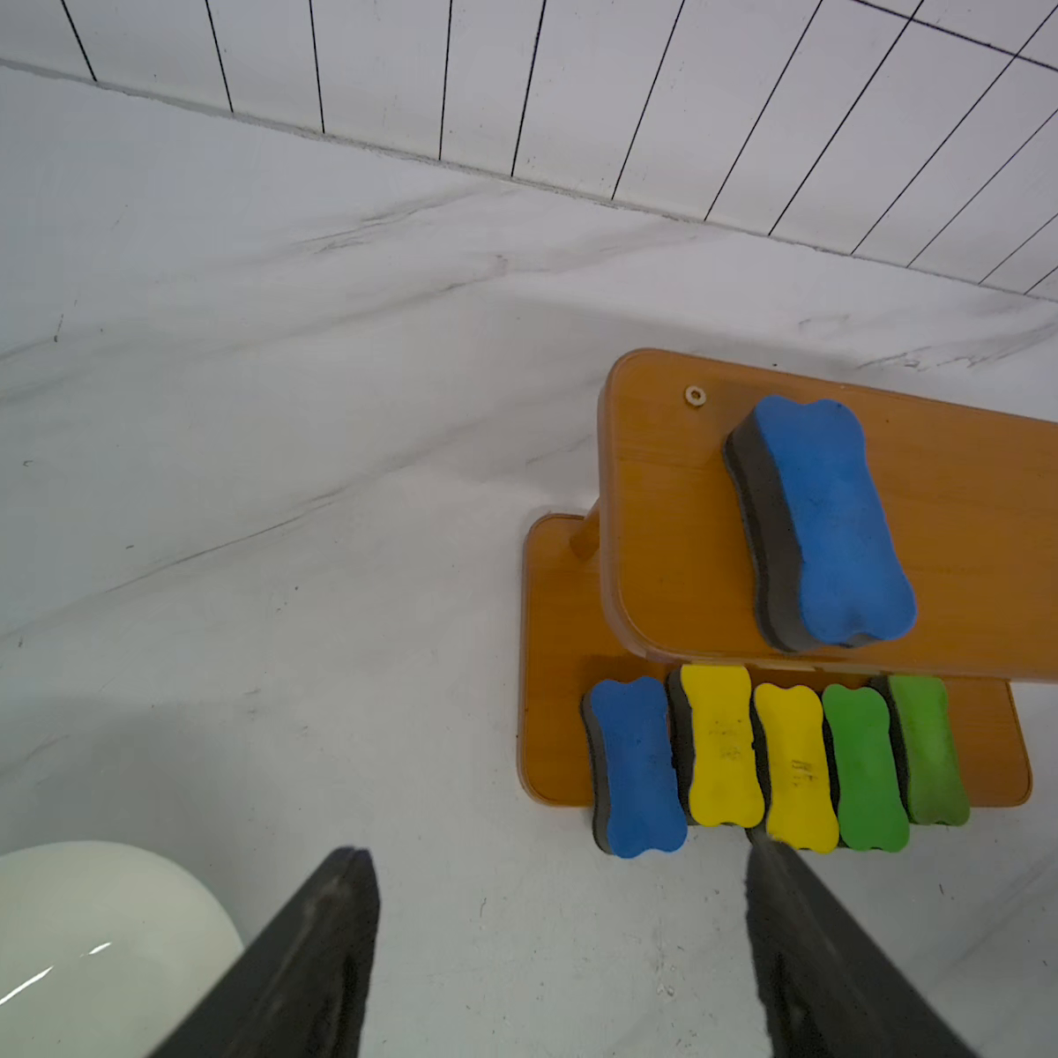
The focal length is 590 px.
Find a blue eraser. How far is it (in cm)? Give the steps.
Position in the image: (635, 806)
Endpoints: (593, 773), (672, 760)
Apparent size = √((672 − 593)² + (773 − 760)²) = 80 px
Physical size ≈ 3.6 cm
Distance from the camera = focal length × physical size / apparent size = 590 × 3.6 / 80 = 26.6 cm
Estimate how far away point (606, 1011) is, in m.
0.254
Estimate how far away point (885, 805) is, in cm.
28.4
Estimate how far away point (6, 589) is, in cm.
25.2
